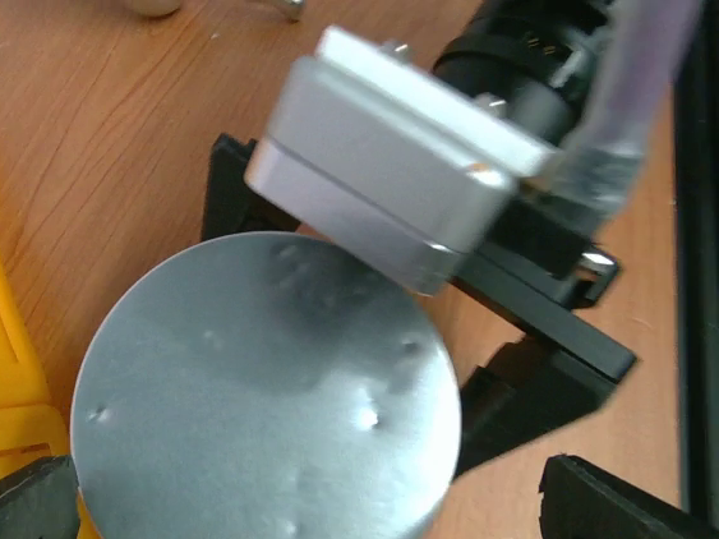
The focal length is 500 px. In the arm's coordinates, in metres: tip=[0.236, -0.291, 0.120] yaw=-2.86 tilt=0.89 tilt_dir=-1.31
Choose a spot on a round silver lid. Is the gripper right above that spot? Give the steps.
Round silver lid: at (266, 414)
Spot straight below the gripper: (307, 497)
Offset right in the picture ≈ -0.010 m
Offset up in the picture ≈ 0.017 m
Picture right, in the arm's axes = (cos(yaw), sin(yaw)) = (cos(-2.86), sin(-2.86)) = (-0.961, -0.278)
Picture up, in the arm's axes = (-sin(yaw), cos(yaw)) = (0.278, -0.961)
Move = offset right × picture right + offset up × picture up = -0.010 × (-0.961, -0.278) + 0.017 × (0.278, -0.961) = (0.014, -0.014) m
Target = tip + move = (0.236, -0.291) + (0.014, -0.014) = (0.250, -0.305) m
Distance to move = √(0.014² + (-0.014)²) = 0.01980 m
Lined up (within 0.02 m)? 0.01980 < 0.02, so yes
